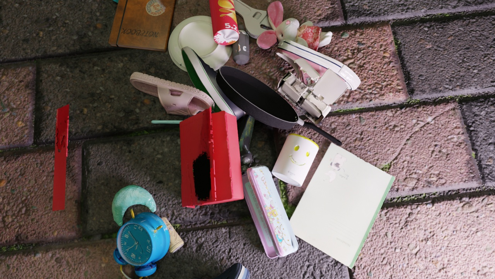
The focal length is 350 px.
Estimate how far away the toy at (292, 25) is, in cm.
96.2
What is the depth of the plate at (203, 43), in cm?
98.2
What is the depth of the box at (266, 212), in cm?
83.9
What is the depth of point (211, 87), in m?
0.89
